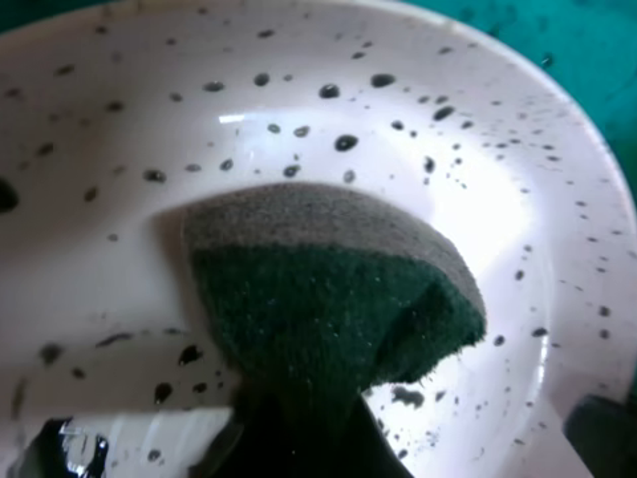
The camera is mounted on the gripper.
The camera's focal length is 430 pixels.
Point (173, 98) is it farther from camera than point (189, 412)?
A: Yes B: No
B
Need depth of point (39, 243) from the camera.
A: 7 centimeters B: 4 centimeters
A
Can you tell how far point (260, 262) is from the camera?
A: 8 centimeters B: 13 centimeters
A
In three-dimensional space, how far apart are point (173, 98) and point (404, 75)?
A: 8 centimeters B: 4 centimeters
B
Point (70, 393): less than 18 centimeters from camera?
A: No B: Yes
B
Based on this photo, what's the distance between point (39, 243) and point (70, 393)?
A: 3 centimeters B: 2 centimeters
A
Is point (101, 213) more than 4 centimeters from where the picture was taken?
A: No B: Yes
B
